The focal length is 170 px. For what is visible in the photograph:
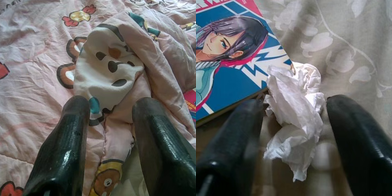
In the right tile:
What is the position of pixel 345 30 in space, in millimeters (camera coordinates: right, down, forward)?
(42, -56, 136)

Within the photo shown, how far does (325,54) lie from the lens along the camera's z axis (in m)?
0.129

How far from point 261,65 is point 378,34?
98 millimetres

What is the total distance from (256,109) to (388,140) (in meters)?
0.064

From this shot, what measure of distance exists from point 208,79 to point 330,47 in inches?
3.71

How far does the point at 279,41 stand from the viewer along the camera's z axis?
0.129 meters

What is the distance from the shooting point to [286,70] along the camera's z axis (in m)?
0.115

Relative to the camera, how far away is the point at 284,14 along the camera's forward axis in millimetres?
142

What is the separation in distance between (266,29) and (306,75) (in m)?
0.048

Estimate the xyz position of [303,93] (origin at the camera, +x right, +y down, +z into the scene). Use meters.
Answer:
(0.006, -0.003, 0.109)

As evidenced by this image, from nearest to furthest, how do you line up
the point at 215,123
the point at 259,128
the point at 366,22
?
the point at 259,128, the point at 215,123, the point at 366,22

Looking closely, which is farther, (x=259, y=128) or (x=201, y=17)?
(x=201, y=17)

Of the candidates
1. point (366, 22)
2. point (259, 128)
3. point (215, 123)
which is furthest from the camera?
point (366, 22)

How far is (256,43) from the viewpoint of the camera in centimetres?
12.1

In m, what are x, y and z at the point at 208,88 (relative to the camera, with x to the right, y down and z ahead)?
(-0.057, -0.006, 0.109)

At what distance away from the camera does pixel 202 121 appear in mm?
106

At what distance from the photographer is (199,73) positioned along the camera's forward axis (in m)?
0.114

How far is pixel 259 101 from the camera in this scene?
0.104 m

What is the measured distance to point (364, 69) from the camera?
0.409ft

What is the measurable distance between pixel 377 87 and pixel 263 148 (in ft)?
0.295

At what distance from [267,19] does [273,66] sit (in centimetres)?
5.7

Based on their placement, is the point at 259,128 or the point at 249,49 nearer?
the point at 259,128
